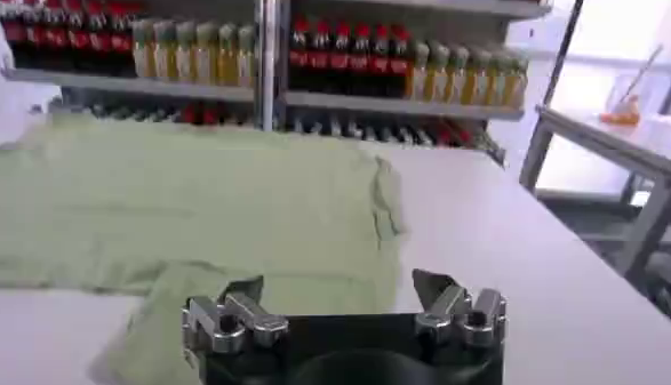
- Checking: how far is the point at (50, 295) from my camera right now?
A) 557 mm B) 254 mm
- B
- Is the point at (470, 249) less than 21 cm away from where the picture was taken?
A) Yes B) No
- B
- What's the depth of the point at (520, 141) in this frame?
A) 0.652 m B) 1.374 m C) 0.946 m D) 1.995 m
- D
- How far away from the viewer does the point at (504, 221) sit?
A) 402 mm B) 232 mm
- A
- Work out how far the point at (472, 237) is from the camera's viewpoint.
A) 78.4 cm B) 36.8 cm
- B
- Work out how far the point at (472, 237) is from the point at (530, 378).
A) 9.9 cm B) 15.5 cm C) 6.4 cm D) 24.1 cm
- B
